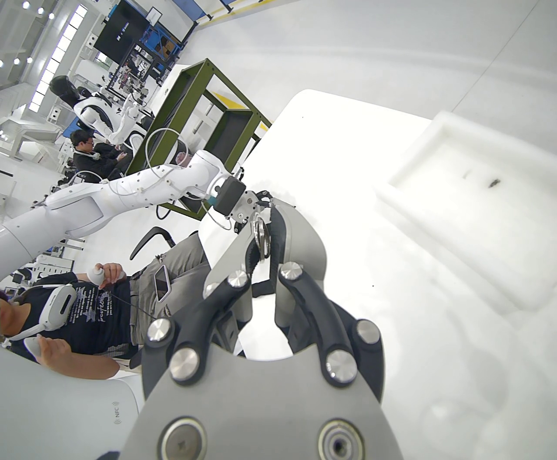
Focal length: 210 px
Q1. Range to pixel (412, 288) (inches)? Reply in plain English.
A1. The distance from the camera to pixel (412, 288) is 12.1 in.

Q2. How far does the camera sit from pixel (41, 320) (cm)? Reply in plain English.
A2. Measured from the camera, pixel (41, 320) is 61.3 cm away.

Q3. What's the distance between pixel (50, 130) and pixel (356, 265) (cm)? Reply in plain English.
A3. The estimated distance from pixel (356, 265) to pixel (50, 130) is 684.5 cm.

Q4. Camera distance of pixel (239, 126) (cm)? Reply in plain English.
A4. Looking through the camera, pixel (239, 126) is about 118.3 cm away.

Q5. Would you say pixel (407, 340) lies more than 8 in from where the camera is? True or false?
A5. true

